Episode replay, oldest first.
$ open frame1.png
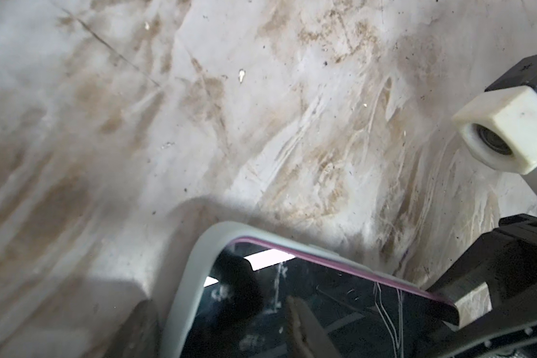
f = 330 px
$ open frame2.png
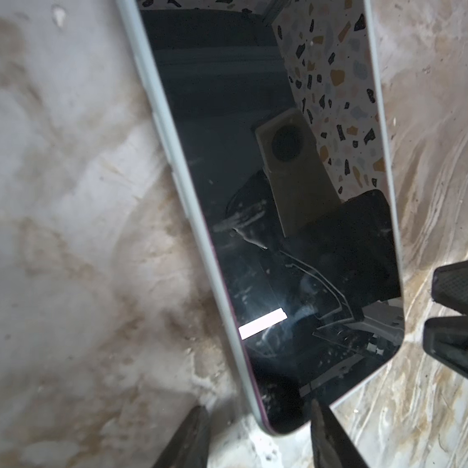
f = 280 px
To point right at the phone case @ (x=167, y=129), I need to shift 2.3 cm left and 8.4 cm up.
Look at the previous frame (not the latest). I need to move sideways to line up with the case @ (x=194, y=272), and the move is 0.8 cm left.
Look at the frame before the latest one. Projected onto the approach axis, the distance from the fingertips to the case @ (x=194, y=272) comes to 0.9 cm.
